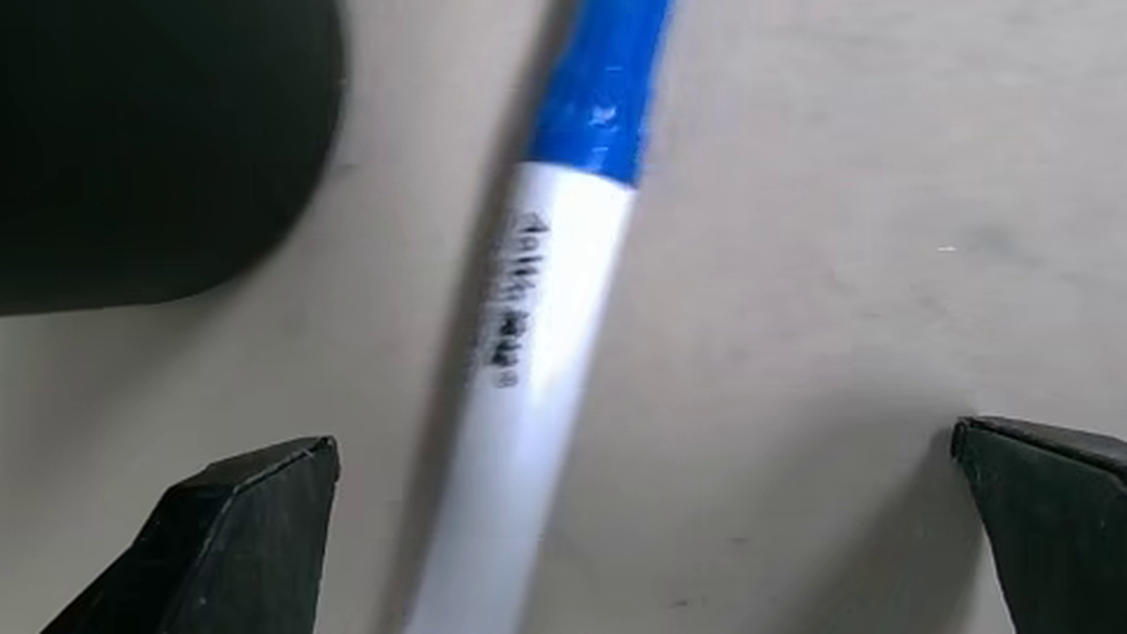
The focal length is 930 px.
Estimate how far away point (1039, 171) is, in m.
0.103
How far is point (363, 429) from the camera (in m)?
0.117
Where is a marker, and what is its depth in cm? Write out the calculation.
Location: (576, 188)
Endpoints: (473, 355), (582, 383)
Size in pixels = sqrt((582 - 473)^2 + (383 - 355)^2) = 113 px
Physical size ≈ 1.3 cm
Depth = focal length * physical size / size in pixels = 930 * 1.3 / 113 = 10.7 cm
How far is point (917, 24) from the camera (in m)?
0.104
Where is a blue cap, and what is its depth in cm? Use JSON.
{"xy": [590, 122], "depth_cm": 10.3}
